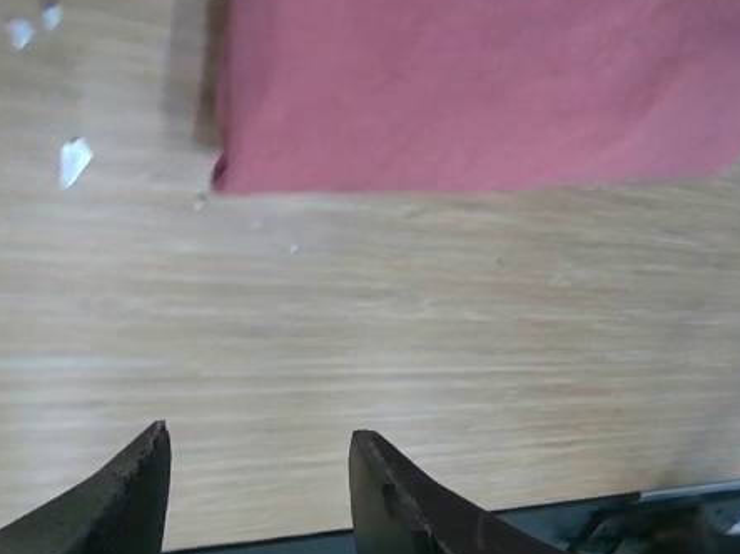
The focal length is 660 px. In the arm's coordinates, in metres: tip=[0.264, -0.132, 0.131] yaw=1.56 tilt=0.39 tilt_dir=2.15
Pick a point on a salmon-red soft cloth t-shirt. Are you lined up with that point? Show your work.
Salmon-red soft cloth t-shirt: at (386, 70)
Where the gripper would land: (160, 213)
Offset right in the picture ≈ 0.072 m
Offset up in the picture ≈ 0.050 m
Picture right, in the arm's axes = (cos(yaw), sin(yaw)) = (cos(1.56), sin(1.56)) = (0.011, 1.000)
Picture up, in the arm's axes = (-sin(yaw), cos(yaw)) = (-1.000, 0.011)
Move = offset right · picture right + offset up · picture up = 0.072 · (0.011, 1.000) + 0.050 · (-1.000, 0.011) = (-0.049, 0.073) m
Goal = tip + move = (0.264, -0.132) + (-0.049, 0.073) = (0.215, -0.059) m
Distance to move = √((-0.049)² + 0.073²) = 0.088 m
Lined up (within 0.02 m)? 0.088 ≥ 0.02, so no
